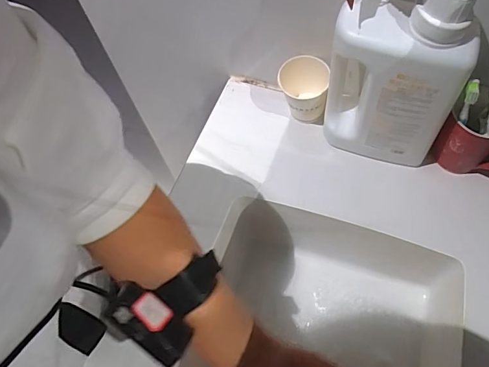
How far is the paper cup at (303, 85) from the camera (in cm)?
61.9
